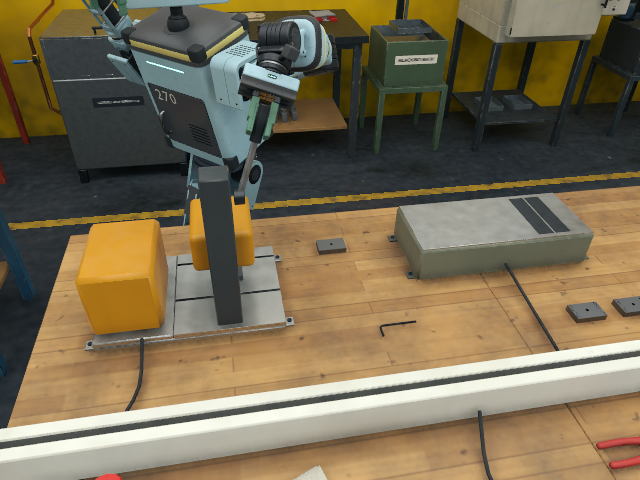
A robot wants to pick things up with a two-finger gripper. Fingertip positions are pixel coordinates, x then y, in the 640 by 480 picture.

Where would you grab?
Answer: [[577, 301], [596, 326]]

